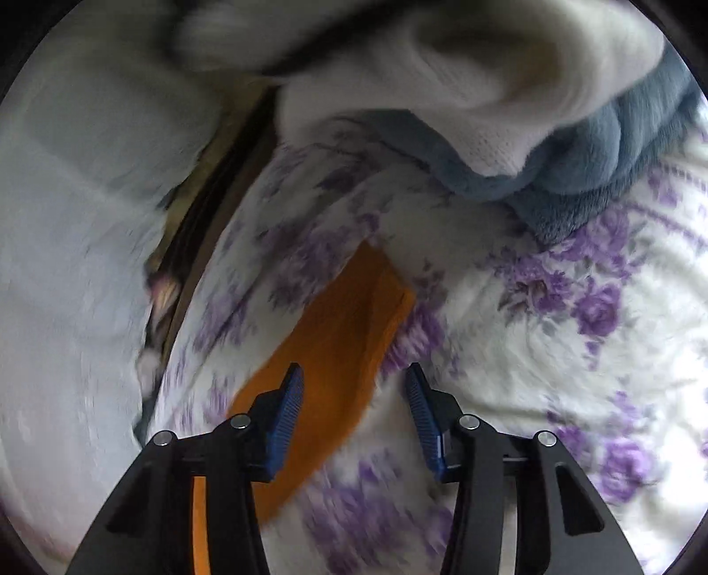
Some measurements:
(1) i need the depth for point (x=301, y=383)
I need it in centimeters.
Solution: Around 12.0 cm.
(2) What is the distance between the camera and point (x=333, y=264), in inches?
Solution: About 6.6 in.
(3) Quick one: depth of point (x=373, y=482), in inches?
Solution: Around 3.9 in.
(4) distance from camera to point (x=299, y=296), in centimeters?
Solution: 18.1 cm, roughly.
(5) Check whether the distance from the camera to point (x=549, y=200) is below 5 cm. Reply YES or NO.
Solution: NO.
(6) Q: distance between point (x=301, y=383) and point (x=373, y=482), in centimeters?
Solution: About 5.6 cm, straight-line.
